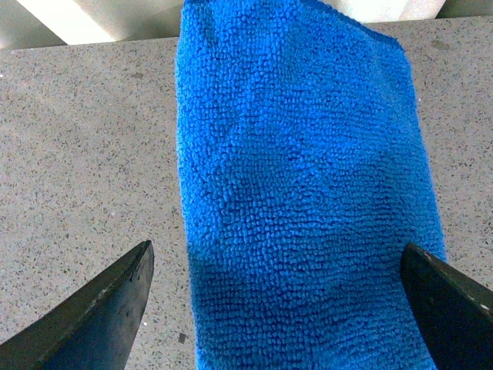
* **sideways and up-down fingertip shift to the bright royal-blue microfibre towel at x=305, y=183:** right: 0 in and up: 1 in
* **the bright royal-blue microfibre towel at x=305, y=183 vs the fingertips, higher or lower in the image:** higher
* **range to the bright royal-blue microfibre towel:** 4 in
